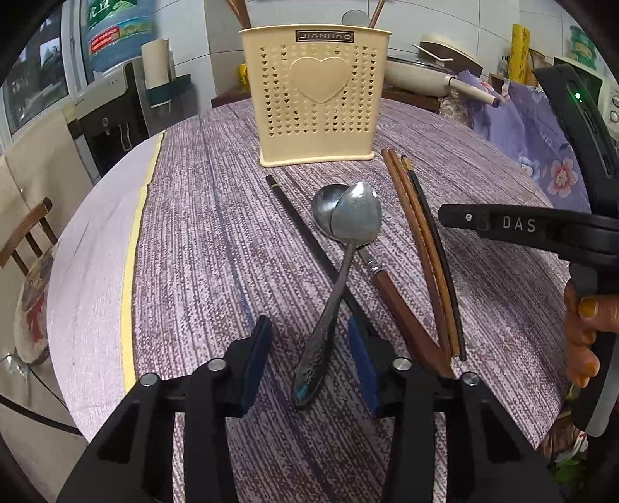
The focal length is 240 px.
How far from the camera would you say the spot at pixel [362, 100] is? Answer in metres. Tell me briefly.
Measured from the camera, the spot at pixel [362, 100] is 0.197 metres away.
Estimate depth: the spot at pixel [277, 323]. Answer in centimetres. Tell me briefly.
The spot at pixel [277, 323] is at a depth of 13.0 centimetres.
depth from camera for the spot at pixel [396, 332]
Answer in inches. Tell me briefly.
From the lens, the spot at pixel [396, 332] is about 4.9 inches away.
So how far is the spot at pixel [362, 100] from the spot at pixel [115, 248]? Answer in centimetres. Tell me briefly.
From the spot at pixel [362, 100] to the spot at pixel [115, 248] it is 28.6 centimetres.
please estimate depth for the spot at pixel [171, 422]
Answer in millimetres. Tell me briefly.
The spot at pixel [171, 422] appears at a camera distance of 57 millimetres.
